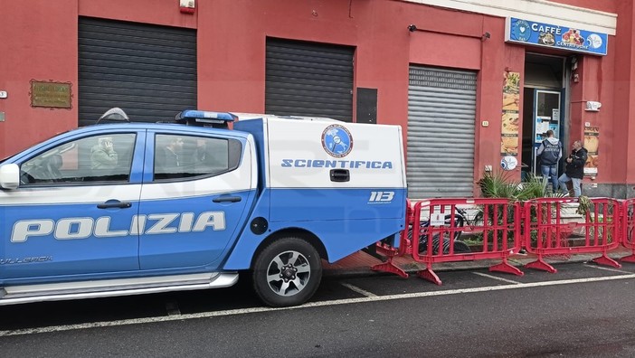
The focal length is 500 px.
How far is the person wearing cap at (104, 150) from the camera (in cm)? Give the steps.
Edge pixels: (104, 136), (104, 169)
Actual size ≈ 31.4 cm
Size in the image = 169 - 136 = 33 px
Distance from the camera = focal length · actual size / size in the image = 500 · 31.4 / 33 = 475.8 cm
